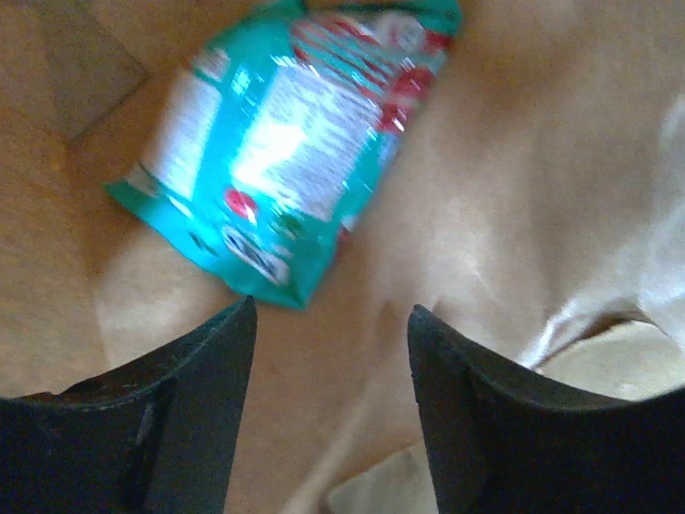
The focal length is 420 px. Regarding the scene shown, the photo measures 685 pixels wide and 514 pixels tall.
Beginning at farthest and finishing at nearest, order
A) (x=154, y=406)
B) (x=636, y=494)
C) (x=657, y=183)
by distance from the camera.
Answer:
1. (x=657, y=183)
2. (x=154, y=406)
3. (x=636, y=494)

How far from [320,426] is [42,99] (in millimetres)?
253

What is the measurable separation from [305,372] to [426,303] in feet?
0.246

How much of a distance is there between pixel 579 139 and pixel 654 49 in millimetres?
53

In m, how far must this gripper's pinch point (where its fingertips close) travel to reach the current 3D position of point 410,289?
0.082

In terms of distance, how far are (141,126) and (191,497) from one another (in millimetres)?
220

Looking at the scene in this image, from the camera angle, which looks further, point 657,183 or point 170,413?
point 657,183

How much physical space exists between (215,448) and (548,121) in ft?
0.680

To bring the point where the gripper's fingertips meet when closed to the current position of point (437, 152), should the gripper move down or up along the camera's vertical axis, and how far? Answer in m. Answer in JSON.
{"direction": "up", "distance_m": 0.075}

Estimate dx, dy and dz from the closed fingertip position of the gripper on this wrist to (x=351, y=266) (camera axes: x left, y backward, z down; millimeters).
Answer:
(-11, -75, -16)

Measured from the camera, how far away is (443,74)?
0.215 metres

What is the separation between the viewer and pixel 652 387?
197 mm

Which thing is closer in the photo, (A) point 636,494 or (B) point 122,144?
(A) point 636,494

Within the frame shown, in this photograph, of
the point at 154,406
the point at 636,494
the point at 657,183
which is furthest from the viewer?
the point at 657,183

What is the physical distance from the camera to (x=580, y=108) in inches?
8.08

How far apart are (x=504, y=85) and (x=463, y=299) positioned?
11.1 cm

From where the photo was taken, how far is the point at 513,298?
21.1 cm

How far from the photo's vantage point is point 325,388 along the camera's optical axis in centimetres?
22.7

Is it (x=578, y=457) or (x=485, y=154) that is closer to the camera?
(x=578, y=457)

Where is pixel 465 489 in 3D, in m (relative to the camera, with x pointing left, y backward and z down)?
(-0.026, -0.082, 0.045)

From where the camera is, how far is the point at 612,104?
20.3 cm

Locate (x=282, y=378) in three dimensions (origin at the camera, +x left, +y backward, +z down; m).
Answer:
(0.029, -0.231, 0.065)

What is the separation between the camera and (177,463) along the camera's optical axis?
0.253 ft

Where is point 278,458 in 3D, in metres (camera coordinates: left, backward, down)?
(0.031, -0.231, 0.110)

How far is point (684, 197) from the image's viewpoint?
0.196 meters

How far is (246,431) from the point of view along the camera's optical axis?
23.3 centimetres

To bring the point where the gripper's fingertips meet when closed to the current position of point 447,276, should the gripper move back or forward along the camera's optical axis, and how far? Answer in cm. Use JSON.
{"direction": "forward", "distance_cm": 6.9}
